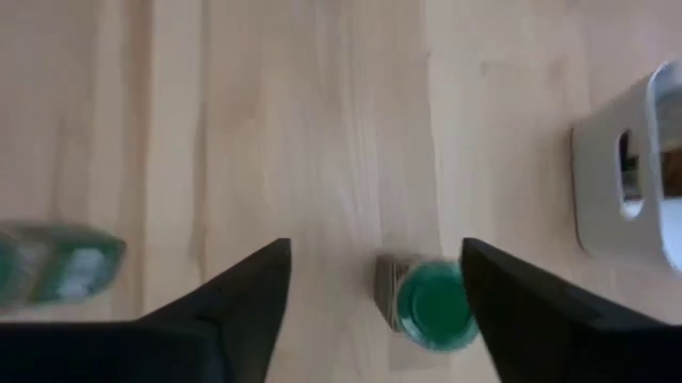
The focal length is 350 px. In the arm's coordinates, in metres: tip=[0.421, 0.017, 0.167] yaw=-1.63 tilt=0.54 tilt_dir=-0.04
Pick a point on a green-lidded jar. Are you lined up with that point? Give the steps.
Green-lidded jar: at (420, 294)
Going straight down, the gripper lands at: (359, 254)
Error right in the picture ≈ 0.026 m
Error up in the picture ≈ -0.019 m
Picture right, in the arm's axes = (cos(yaw), sin(yaw)) = (cos(-1.63), sin(-1.63)) = (-0.059, -0.998)
Picture up, in the arm's axes = (-sin(yaw), cos(yaw)) = (0.998, -0.059)
Move = error right × picture right + error up × picture up = 0.026 × (-0.059, -0.998) + (-0.019) × (0.998, -0.059) = (-0.020, -0.025) m
Goal = tip + move = (0.421, 0.017) + (-0.020, -0.025) = (0.401, -0.008) m
Length of the move = √((-0.020)² + (-0.025)²) = 0.032 m
Lined up (within 0.02 m)? 0.032 ≥ 0.02, so no
